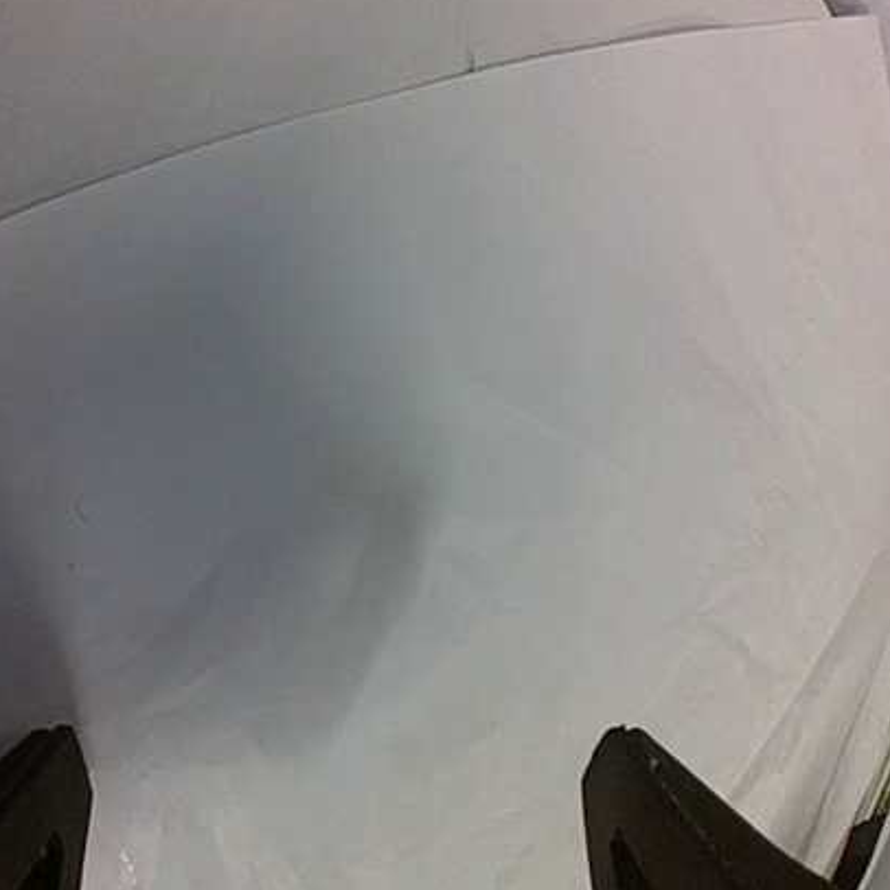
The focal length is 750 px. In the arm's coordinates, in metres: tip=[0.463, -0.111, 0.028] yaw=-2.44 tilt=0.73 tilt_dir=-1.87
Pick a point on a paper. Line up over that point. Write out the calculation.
Paper: pixel (496, 428)
Going straight down, the gripper lands at: (258, 704)
Offset right in the picture ≈ 0.051 m
Offset up in the picture ≈ 0.042 m
Picture right, in the arm's axes = (cos(yaw), sin(yaw)) = (cos(-2.44), sin(-2.44)) = (-0.764, -0.645)
Picture up, in the arm's axes = (-sin(yaw), cos(yaw)) = (0.645, -0.764)
Move = offset right × picture right + offset up × picture up = 0.051 × (-0.764, -0.645) + 0.042 × (0.645, -0.764) = (-0.012, -0.065) m
New position = tip + move = (0.463, -0.111) + (-0.012, -0.065) = (0.451, -0.176) m
Distance to move = √((-0.012)² + (-0.065)²) = 0.066 m
Already lined up (within 0.02 m)? 0.066 ≥ 0.02, so no
